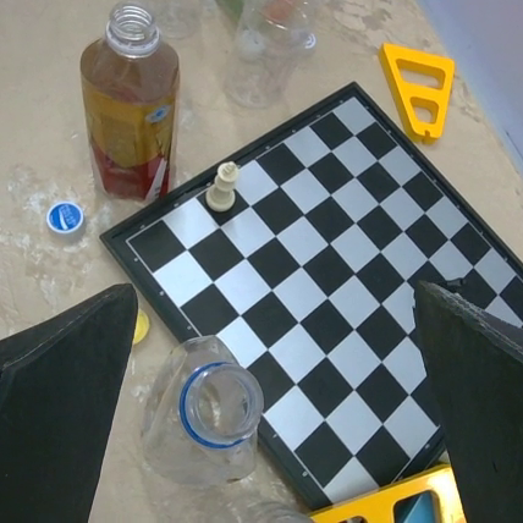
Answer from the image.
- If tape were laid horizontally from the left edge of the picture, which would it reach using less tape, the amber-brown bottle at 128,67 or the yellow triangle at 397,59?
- the amber-brown bottle
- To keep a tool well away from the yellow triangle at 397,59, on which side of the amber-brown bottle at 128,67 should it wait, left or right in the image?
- left
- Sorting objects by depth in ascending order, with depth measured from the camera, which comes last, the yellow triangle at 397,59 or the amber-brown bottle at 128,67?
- the yellow triangle
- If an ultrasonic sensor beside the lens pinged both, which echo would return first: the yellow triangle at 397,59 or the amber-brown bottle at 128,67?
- the amber-brown bottle
